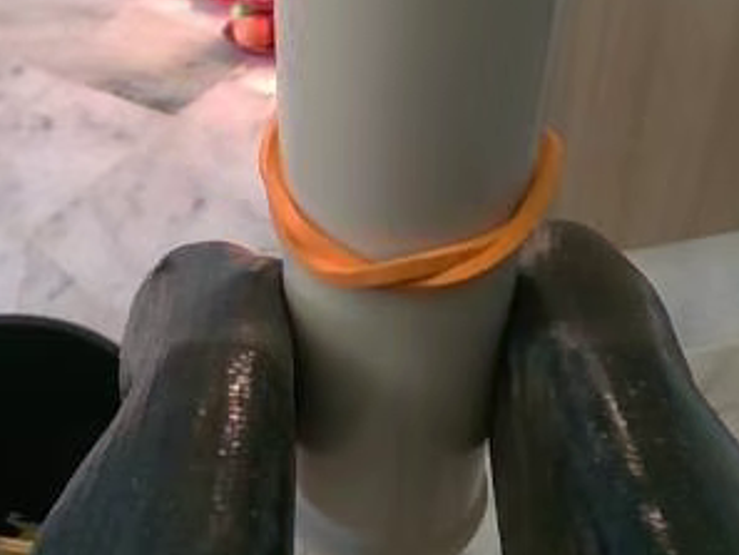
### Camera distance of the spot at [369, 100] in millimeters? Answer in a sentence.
Seen from the camera, the spot at [369, 100] lies at a depth of 69 millimetres.

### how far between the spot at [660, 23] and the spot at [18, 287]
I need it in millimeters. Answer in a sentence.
The distance of the spot at [660, 23] from the spot at [18, 287] is about 789 millimetres.

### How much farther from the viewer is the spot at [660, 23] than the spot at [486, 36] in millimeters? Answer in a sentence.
How much farther the spot at [660, 23] is than the spot at [486, 36] from the camera: 946 millimetres.

